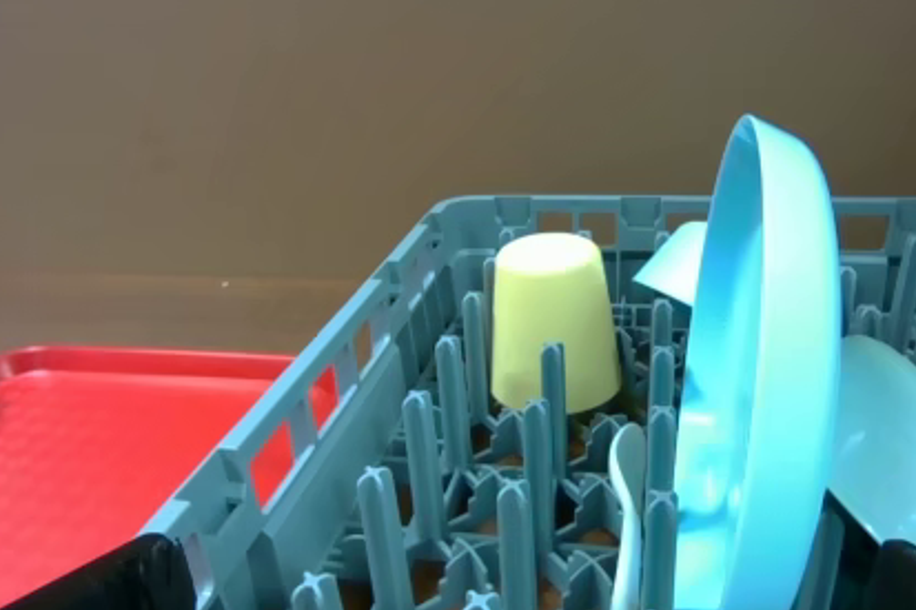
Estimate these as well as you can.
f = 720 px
**Before grasping the yellow cup at <553, 309>, should you move the gripper right?
a) Yes
b) No**
a

**Which way should the end effector shift to line up with the red serving tray at <14, 473>, left or right?
a) right
b) left**
b

**What is the forward (approach-axis) distance from the jaw tips to the red serving tray at <14, 473>?
a) 10.6 inches
b) 2.2 inches
c) 4.8 inches
d) 1.0 inches**
a

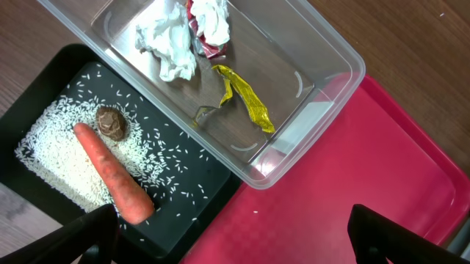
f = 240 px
**Before grasping the carrot at <134, 204>, should you move the gripper right?
a) Yes
b) No**
b

**Which way should the end effector shift to line up with the black tray at <164, 248>, left or right?
a) left
b) right**
a

**What is the forward (approach-axis) distance from the jaw tips to the carrot at <134, 204>?
a) 5.9 inches
b) 2.8 inches**
a

